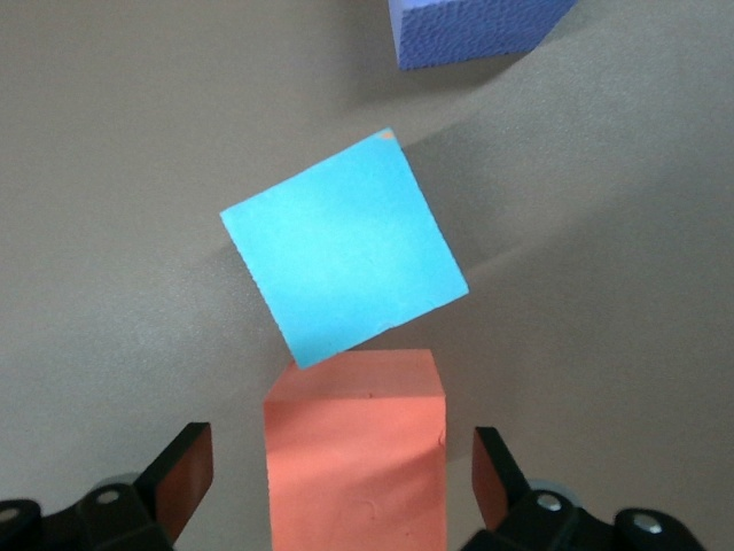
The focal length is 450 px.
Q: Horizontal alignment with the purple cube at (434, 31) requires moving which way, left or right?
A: right
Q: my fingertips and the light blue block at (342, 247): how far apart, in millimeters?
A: 76mm
